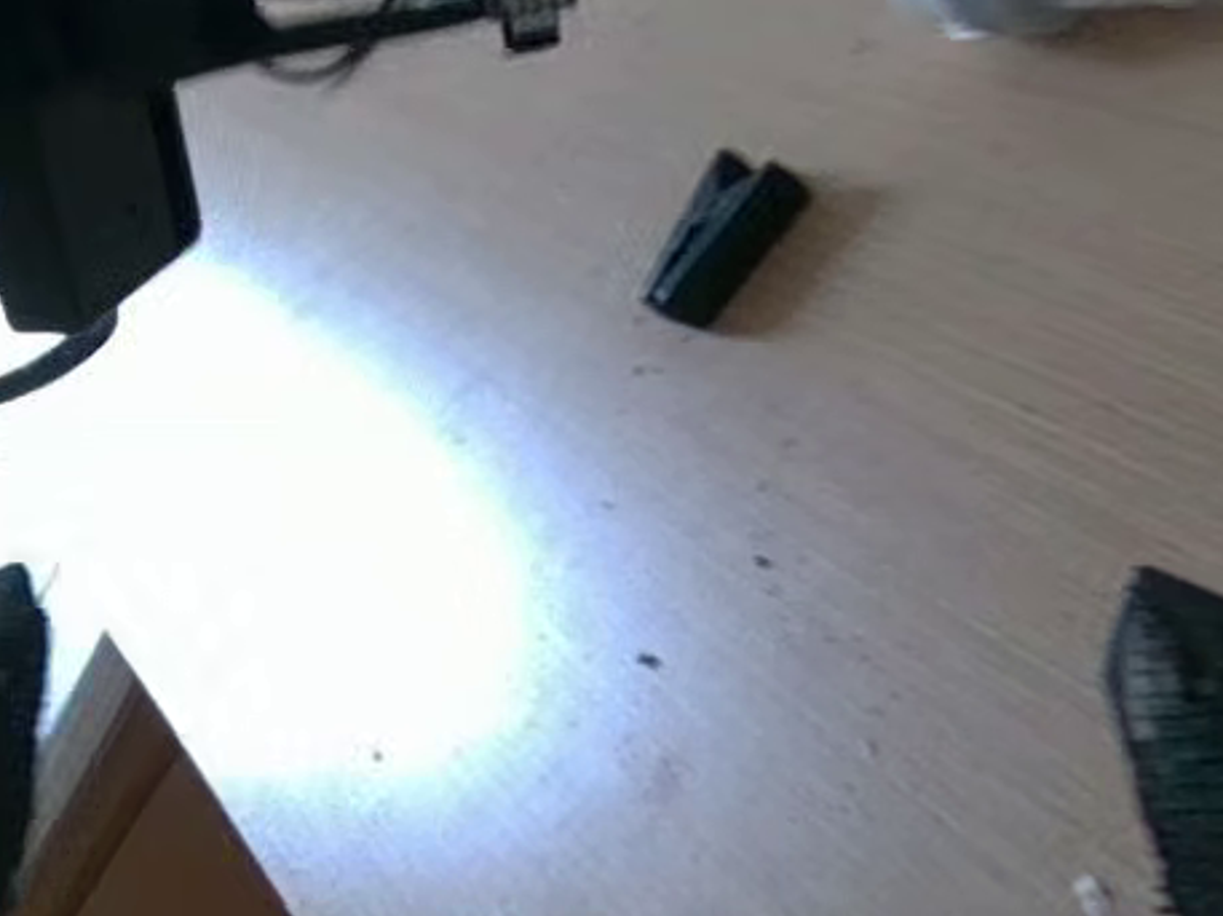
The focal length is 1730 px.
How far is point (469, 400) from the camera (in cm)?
63.5
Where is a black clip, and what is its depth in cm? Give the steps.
Location: (750, 196)
Opposite edges: (669, 318), (773, 162)
Apparent size = √((773 - 669)² + (318 - 162)²) = 187 px
Real size ≈ 5.6 cm
Depth = focal length × real size / apparent size = 1730 × 5.6 / 187 = 51.8 cm
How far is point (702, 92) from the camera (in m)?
0.589
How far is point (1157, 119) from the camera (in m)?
0.444
